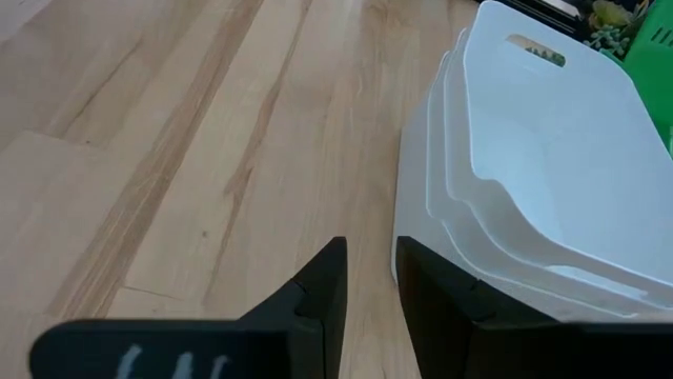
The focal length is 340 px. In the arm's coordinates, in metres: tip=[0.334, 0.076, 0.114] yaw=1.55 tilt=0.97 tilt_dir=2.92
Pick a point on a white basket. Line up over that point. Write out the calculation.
White basket: pixel (575, 185)
Going straight down, the gripper lands at: (298, 328)
Gap right in the picture ≈ 0.195 m
Gap up in the picture ≈ 0.103 m
Picture right, in the arm's axes = (cos(yaw), sin(yaw)) = (cos(1.55), sin(1.55)) = (0.021, 1.000)
Picture up, in the arm's axes = (-sin(yaw), cos(yaw)) = (-1.000, 0.021)
Move = gap right × picture right + gap up × picture up = 0.195 × (0.021, 1.000) + 0.103 × (-1.000, 0.021) = (-0.099, 0.197) m
Target = tip + move = (0.334, 0.076) + (-0.099, 0.197) = (0.235, 0.273) m
Distance to move = √((-0.099)² + 0.197²) = 0.220 m
Lined up before the move (within 0.02 m)? 0.220 ≥ 0.02, so no
